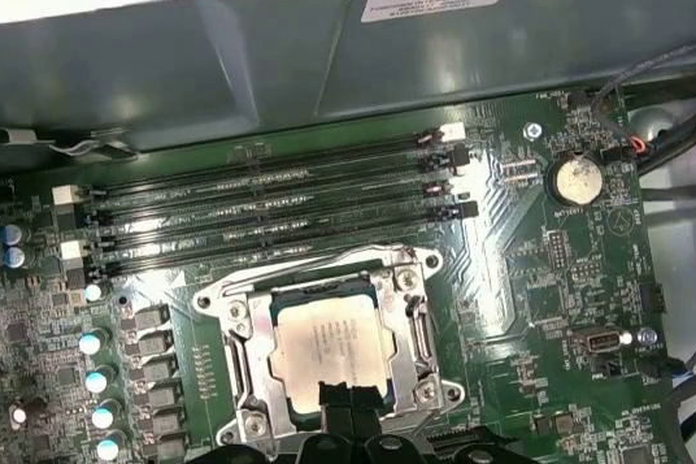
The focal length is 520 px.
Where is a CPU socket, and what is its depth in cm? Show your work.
Pixel: (338, 319)
Edge pixels: (229, 366), (431, 330)
Size in pixels = sqrt((431 - 229)**2 + (366 - 330)**2) = 205 px
Actual size ~ 8.3 cm
Depth = focal length * actual size / size in pixels = 520 * 8.3 / 205 = 21.1 cm
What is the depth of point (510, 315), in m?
0.217
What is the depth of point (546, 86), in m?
0.210
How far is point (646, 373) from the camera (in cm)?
21.6
